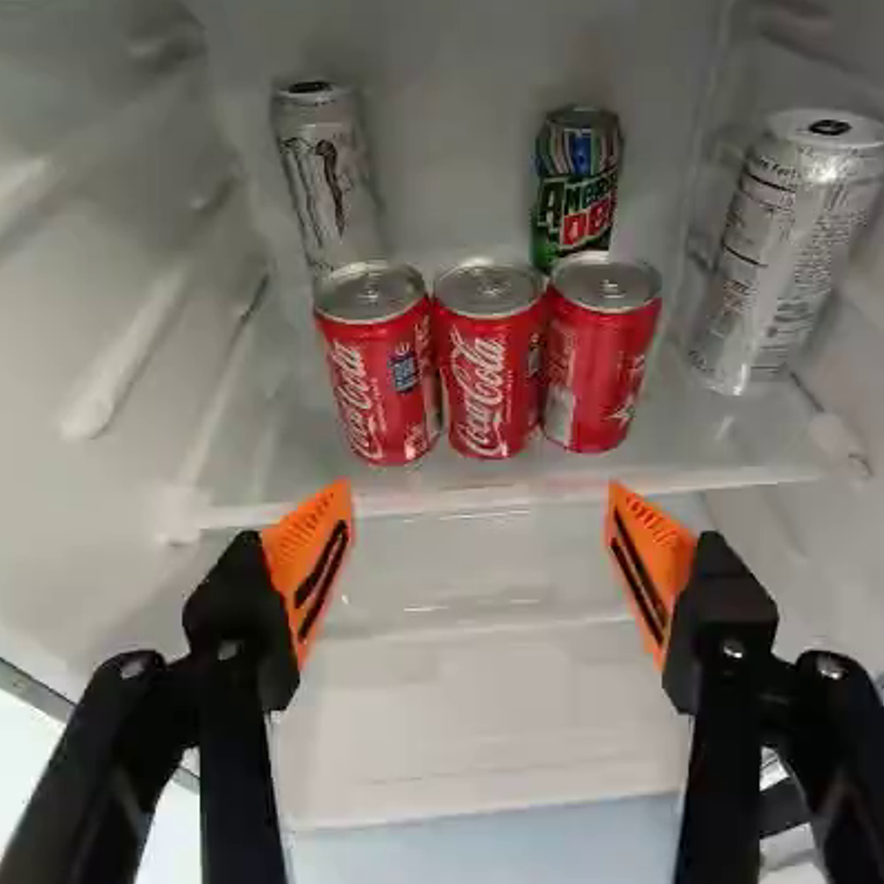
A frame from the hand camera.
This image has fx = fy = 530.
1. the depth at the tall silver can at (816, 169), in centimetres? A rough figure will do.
24
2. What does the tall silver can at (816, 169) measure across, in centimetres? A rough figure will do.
6
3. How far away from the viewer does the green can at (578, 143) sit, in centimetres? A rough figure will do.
37
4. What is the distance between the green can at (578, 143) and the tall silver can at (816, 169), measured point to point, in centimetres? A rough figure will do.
17
